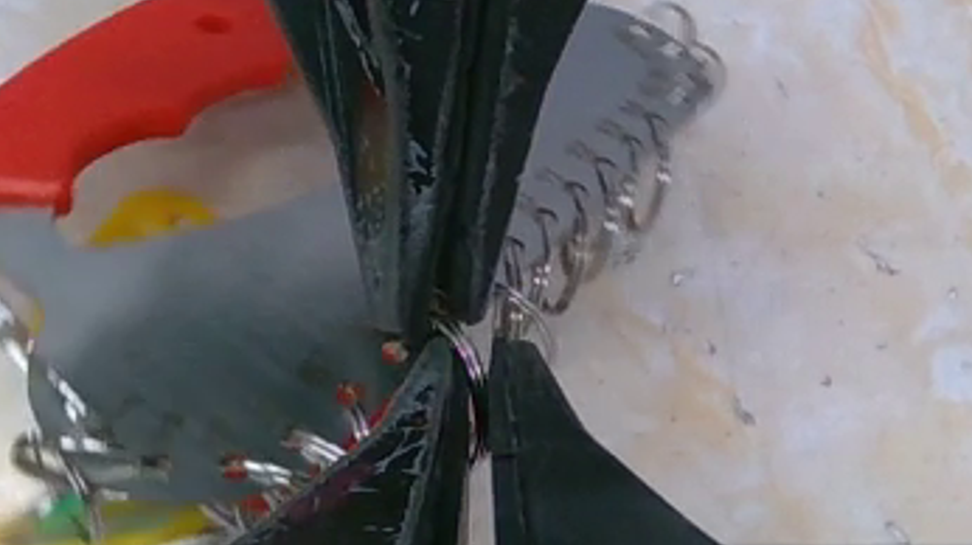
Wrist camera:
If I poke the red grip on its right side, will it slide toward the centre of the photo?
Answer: no
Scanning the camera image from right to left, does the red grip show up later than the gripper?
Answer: yes
